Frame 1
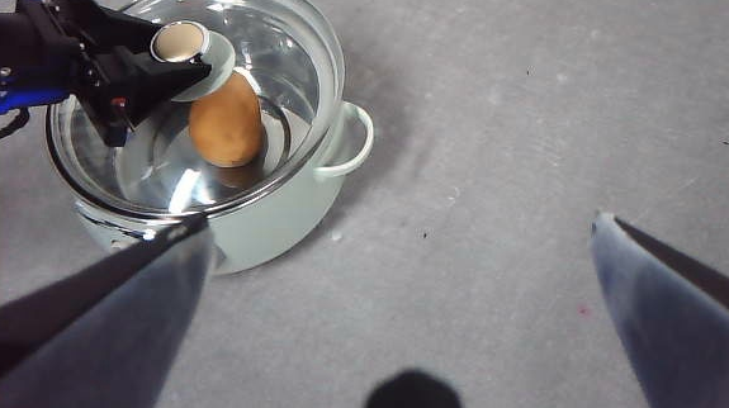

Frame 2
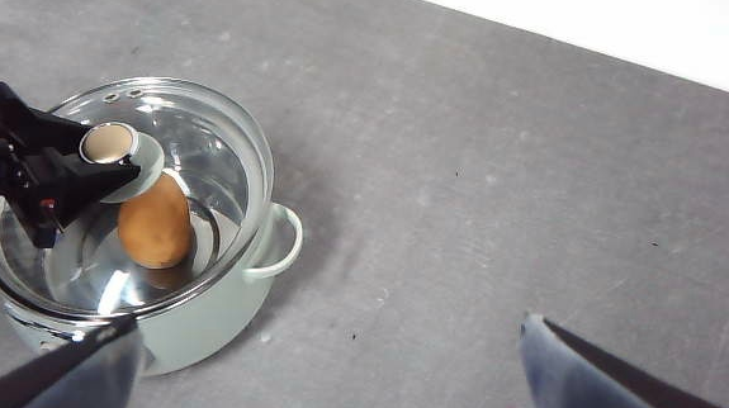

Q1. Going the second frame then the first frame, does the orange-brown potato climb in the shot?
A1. Yes.

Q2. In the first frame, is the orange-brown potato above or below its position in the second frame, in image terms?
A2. Above.

